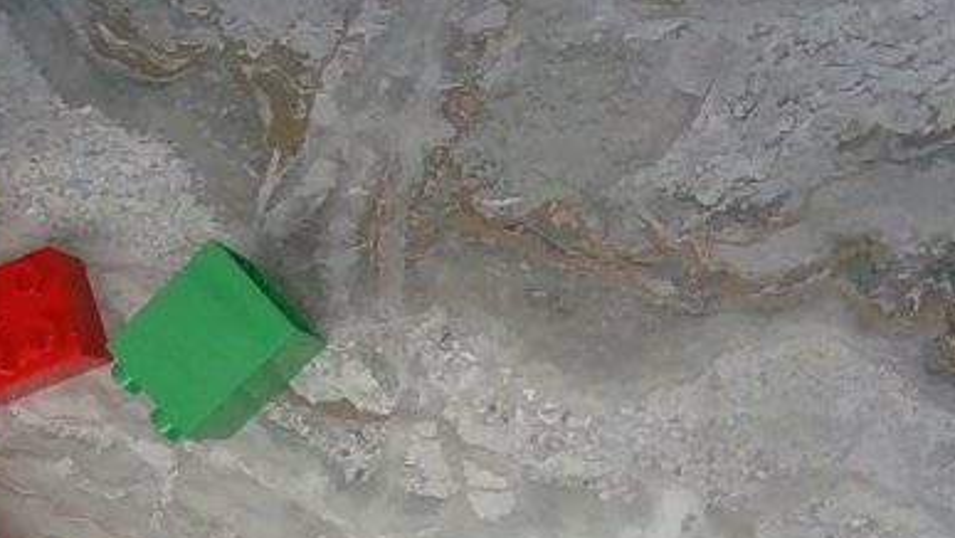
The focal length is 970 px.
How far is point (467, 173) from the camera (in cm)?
25.5
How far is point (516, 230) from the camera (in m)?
0.25
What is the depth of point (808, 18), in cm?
24.0
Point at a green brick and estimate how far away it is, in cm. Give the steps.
Position in the image: (213, 341)
Opposite edges: (154, 404), (272, 289)
Apparent size = √((272 - 154)² + (404 - 289)²) = 165 px
Actual size ≈ 4.0 cm
Distance from the camera = focal length × actual size / apparent size = 970 × 4.0 / 165 = 23.5 cm
